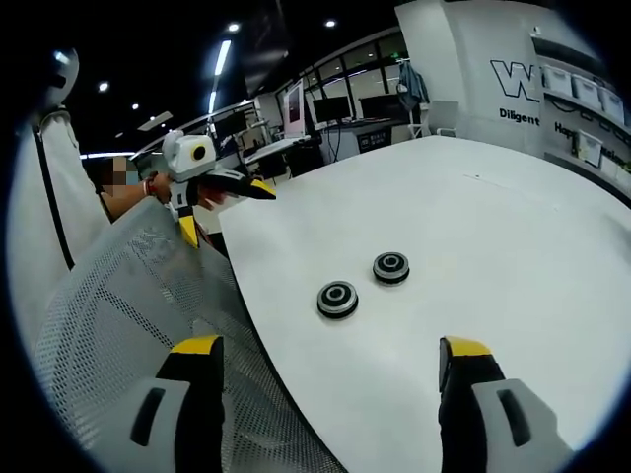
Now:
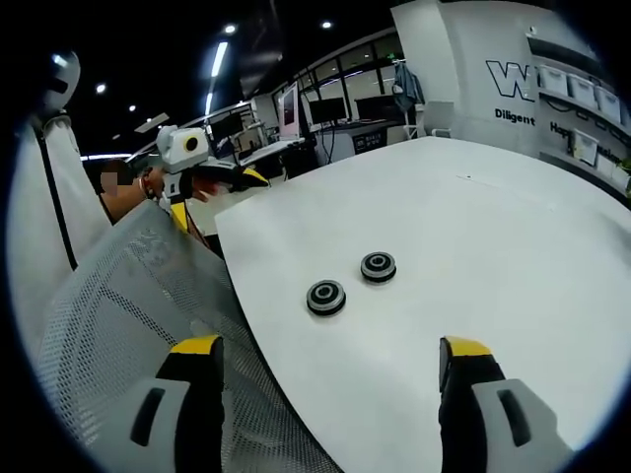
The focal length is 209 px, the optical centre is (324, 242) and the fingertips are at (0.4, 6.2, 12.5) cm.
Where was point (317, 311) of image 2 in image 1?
[328, 314]
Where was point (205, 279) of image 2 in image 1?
[209, 279]
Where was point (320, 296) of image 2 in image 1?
[332, 298]
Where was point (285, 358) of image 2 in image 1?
[293, 362]
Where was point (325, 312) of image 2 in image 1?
[337, 314]
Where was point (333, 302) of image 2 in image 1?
[345, 304]
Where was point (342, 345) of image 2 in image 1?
[352, 347]
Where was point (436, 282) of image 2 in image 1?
[448, 283]
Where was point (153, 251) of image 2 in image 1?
[155, 249]
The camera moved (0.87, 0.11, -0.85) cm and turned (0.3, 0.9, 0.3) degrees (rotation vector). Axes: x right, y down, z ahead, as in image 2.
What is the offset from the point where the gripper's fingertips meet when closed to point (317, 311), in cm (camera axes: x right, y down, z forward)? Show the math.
Match in image 1: (328, 314)
Lens distortion: small
Corrected for the turn = (328, 314) rotated by (-0.3, -0.9, -0.3) degrees = (325, 315)
Parallax in x = 325 - 317 = 8 px, too small to triangulate
Depth by eye ≈ 21.5 cm
Right of the camera ≈ -0.7 cm
Down from the camera ≈ 7.5 cm
Offset = (right, down, depth) - fingertips = (-0.7, 7.5, 21.5) - (0.4, 6.2, 12.5) = (-1.1, 1.3, 9.0) cm
If I closed now, would that point be between the fingertips? no
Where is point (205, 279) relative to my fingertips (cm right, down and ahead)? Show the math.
Match in image 1: (209, 279)
Lens distortion: too large to triangulate
Depth by eye ≈ 28.2 cm
Right of the camera ≈ -18.3 cm
Down from the camera ≈ 5.8 cm
Offset = (right, down, depth) - fingertips = (-18.3, 5.8, 28.2) - (0.4, 6.2, 12.5) = (-18.7, -0.4, 15.7) cm
If I closed now, would that point be between the fingertips? no
